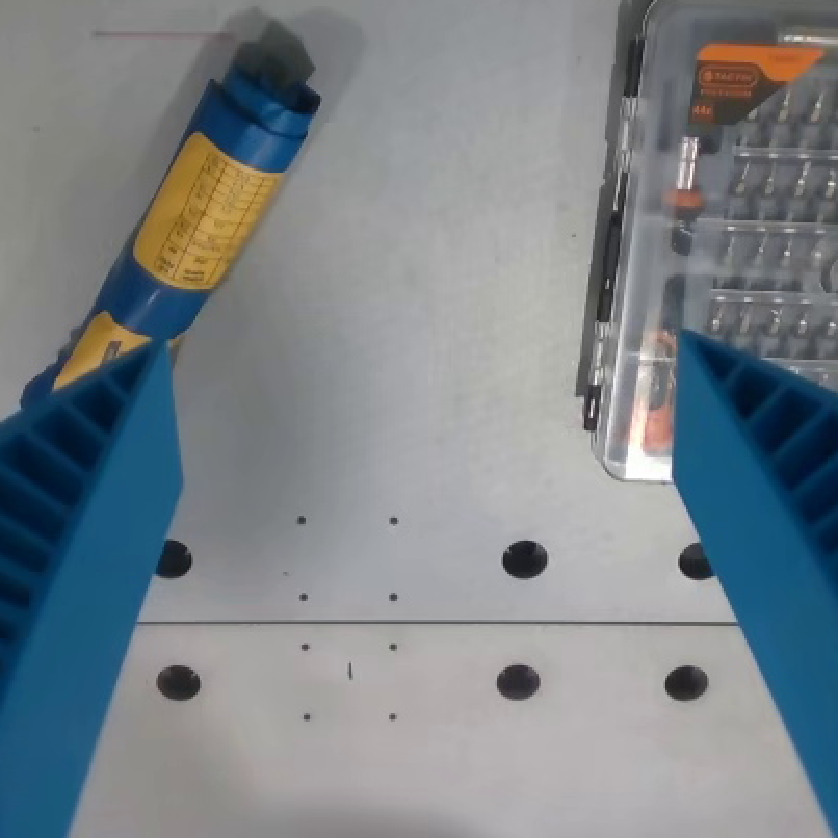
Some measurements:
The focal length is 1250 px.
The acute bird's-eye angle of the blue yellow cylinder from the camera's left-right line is 56 degrees.
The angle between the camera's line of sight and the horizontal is 61 degrees.
